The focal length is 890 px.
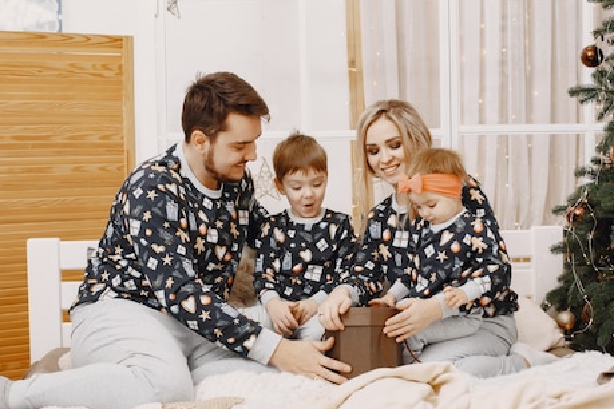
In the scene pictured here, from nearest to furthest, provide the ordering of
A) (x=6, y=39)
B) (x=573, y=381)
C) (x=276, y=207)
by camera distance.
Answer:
(x=573, y=381) → (x=276, y=207) → (x=6, y=39)

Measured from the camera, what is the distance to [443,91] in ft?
10.7

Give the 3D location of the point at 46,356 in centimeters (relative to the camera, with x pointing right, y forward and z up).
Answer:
(-71, 246, -41)

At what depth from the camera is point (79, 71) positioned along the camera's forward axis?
396cm

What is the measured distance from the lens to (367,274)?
8.24 ft

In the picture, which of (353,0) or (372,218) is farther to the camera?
(353,0)

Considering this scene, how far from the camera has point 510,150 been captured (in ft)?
11.1

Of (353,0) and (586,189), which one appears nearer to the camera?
(586,189)

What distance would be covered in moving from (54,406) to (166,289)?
0.45 m

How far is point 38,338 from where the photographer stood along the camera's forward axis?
8.80ft

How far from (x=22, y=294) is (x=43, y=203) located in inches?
16.1

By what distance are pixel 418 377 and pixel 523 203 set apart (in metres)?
1.95

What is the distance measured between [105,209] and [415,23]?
1.61m

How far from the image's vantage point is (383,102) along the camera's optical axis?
2.63 m

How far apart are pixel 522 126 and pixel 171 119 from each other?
1.30 metres

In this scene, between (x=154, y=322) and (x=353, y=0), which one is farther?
(x=353, y=0)

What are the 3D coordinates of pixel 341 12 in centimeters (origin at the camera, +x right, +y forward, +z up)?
(13, 330, 71)

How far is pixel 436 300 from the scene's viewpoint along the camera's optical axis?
221 centimetres

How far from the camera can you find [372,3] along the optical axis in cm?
333

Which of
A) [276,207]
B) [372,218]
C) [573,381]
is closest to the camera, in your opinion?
[573,381]

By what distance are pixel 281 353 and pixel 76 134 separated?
7.02 feet

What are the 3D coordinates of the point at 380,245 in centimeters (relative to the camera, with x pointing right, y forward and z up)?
(21, 256, -12)

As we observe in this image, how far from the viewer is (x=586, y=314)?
2728 millimetres
